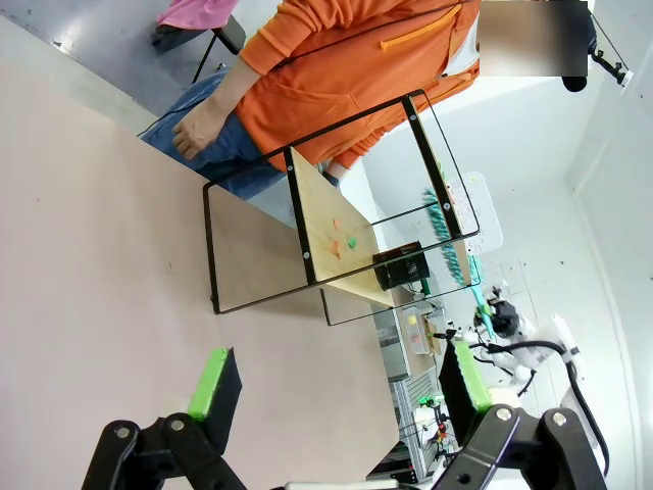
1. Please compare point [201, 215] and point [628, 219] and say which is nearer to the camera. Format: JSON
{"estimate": "point [201, 215]"}
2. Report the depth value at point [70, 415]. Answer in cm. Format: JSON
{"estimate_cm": 25.3}
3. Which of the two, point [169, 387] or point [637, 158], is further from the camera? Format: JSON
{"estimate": "point [637, 158]"}
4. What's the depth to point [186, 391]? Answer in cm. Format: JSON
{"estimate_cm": 40.4}
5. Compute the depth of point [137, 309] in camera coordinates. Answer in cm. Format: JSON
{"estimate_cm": 37.9}
